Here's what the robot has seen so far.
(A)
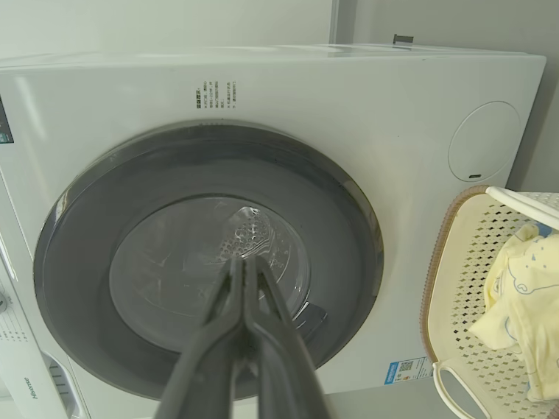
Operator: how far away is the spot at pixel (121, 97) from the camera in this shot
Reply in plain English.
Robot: In this image, the depth of the spot at pixel (121, 97) is roughly 15.4 inches.
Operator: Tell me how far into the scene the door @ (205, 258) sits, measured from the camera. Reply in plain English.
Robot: The estimated depth of the door @ (205, 258) from the camera is 21.5 inches.
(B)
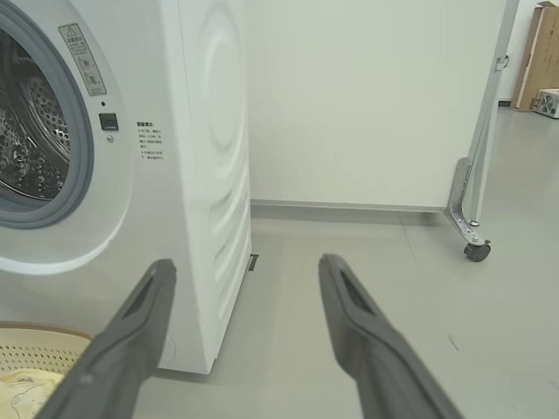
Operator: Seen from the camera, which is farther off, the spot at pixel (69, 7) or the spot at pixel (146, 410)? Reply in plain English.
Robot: Between the spot at pixel (69, 7) and the spot at pixel (146, 410), the more distant from the lens is the spot at pixel (146, 410).
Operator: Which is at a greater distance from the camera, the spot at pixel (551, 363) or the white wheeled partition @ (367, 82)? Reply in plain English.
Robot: As for the spot at pixel (551, 363) and the white wheeled partition @ (367, 82), the farther away is the white wheeled partition @ (367, 82).
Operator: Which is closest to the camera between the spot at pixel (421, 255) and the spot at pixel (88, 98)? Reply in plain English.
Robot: Measured from the camera, the closer of the spot at pixel (421, 255) and the spot at pixel (88, 98) is the spot at pixel (88, 98).
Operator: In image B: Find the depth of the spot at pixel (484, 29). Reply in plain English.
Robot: The camera sees the spot at pixel (484, 29) at a depth of 37.3 inches.
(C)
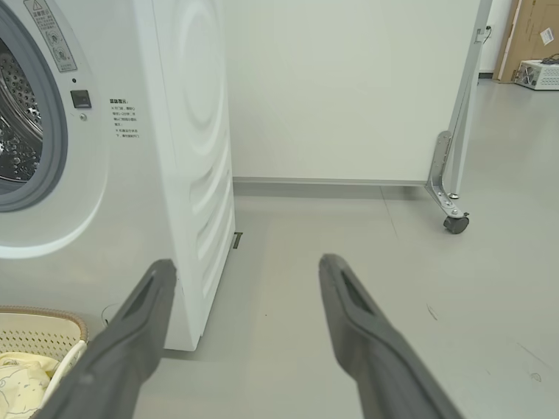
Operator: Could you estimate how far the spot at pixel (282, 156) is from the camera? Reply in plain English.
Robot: From where the picture was taken, the spot at pixel (282, 156) is about 44.6 inches away.
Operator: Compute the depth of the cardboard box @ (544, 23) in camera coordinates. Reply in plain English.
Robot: Seen from the camera, the cardboard box @ (544, 23) lies at a depth of 104.2 inches.
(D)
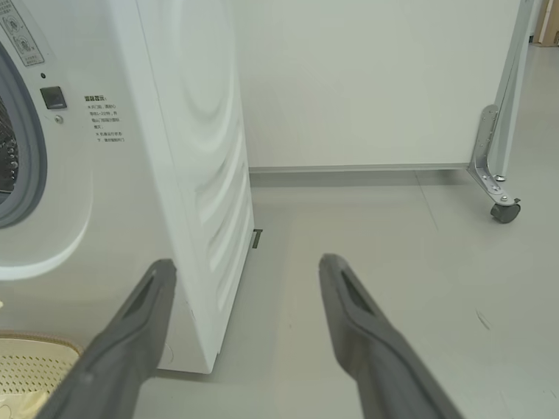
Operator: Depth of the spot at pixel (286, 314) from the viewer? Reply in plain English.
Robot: The distance between the lens and the spot at pixel (286, 314) is 28.0 inches.
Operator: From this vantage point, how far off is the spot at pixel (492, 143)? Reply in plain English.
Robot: Measured from the camera, the spot at pixel (492, 143) is 39.9 inches away.
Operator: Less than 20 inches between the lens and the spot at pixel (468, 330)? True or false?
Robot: False.
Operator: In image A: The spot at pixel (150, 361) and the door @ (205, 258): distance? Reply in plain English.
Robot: The spot at pixel (150, 361) and the door @ (205, 258) are 7.5 inches apart.
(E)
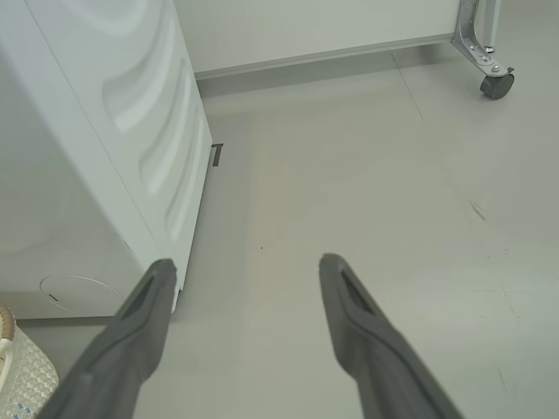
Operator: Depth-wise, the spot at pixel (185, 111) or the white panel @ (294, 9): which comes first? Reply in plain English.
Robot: Of the spot at pixel (185, 111) and the white panel @ (294, 9), the camera is closer to the spot at pixel (185, 111).
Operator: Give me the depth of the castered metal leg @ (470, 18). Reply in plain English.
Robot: The range from the camera to the castered metal leg @ (470, 18) is 34.1 inches.
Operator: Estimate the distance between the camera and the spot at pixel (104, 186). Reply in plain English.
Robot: The spot at pixel (104, 186) appears at a camera distance of 13.4 inches.
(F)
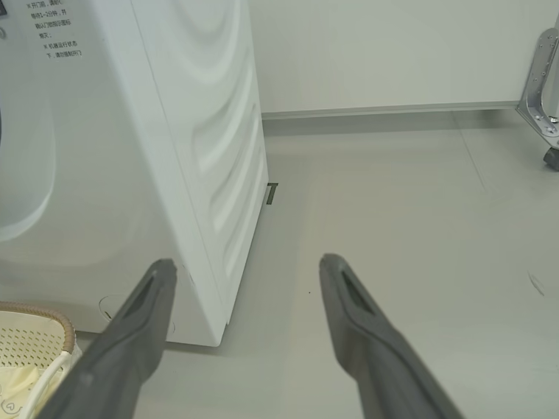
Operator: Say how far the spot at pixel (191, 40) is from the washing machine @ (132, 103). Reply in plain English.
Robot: The distance from the spot at pixel (191, 40) to the washing machine @ (132, 103) is 5.4 inches.
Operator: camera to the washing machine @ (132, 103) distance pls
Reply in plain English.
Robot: The washing machine @ (132, 103) has a depth from the camera of 10.9 inches.
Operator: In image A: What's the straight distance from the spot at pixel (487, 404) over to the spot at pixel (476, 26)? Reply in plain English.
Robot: The spot at pixel (487, 404) and the spot at pixel (476, 26) sit about 23.5 inches from each other.
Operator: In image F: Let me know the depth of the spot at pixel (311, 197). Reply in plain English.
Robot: The depth of the spot at pixel (311, 197) is 31.8 inches.
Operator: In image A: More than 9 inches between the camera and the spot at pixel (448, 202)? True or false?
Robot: True.
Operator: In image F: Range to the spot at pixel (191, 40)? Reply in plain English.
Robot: The photo places the spot at pixel (191, 40) at a depth of 14.8 inches.
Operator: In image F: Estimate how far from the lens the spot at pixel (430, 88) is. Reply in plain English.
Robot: The photo places the spot at pixel (430, 88) at a depth of 35.4 inches.
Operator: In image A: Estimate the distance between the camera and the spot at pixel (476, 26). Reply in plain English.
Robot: The distance between the lens and the spot at pixel (476, 26) is 25.9 inches.
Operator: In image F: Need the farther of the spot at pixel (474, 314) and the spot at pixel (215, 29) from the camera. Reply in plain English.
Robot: Of the pair the spot at pixel (474, 314) and the spot at pixel (215, 29), the one farther out is the spot at pixel (474, 314).
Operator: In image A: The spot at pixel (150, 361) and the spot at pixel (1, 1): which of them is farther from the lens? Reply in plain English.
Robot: Between the spot at pixel (150, 361) and the spot at pixel (1, 1), the object deeper in the scene is the spot at pixel (1, 1).
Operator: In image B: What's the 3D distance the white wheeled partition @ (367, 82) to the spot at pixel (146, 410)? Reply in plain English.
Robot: The white wheeled partition @ (367, 82) and the spot at pixel (146, 410) are 36.3 inches apart.
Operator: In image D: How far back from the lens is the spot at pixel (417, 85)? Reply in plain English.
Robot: The distance from the camera to the spot at pixel (417, 85) comes out to 37.1 inches.
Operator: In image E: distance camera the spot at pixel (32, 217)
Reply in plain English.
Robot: The camera sees the spot at pixel (32, 217) at a depth of 13.6 inches.
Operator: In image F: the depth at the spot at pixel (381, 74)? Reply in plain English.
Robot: The distance from the camera to the spot at pixel (381, 74) comes out to 34.7 inches.
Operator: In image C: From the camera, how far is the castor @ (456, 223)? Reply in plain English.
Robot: Measured from the camera, the castor @ (456, 223) is 40.7 inches away.
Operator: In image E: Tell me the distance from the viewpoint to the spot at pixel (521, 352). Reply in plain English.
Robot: In camera coordinates, the spot at pixel (521, 352) has a depth of 17.5 inches.
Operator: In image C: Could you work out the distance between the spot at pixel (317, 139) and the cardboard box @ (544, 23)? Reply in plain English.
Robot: The distance of the spot at pixel (317, 139) from the cardboard box @ (544, 23) is about 99.8 inches.
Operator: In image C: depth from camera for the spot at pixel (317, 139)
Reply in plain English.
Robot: The spot at pixel (317, 139) is at a depth of 43.6 inches.
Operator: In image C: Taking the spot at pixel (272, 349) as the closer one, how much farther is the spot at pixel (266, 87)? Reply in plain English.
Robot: The offset in depth of the spot at pixel (266, 87) relative to the spot at pixel (272, 349) is 13.6 inches.
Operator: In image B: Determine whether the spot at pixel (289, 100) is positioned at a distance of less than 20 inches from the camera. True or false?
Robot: False.
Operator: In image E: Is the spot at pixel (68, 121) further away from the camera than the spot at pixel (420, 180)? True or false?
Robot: False.
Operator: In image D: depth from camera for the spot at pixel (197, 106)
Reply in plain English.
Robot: The distance from the camera to the spot at pixel (197, 106) is 19.0 inches.
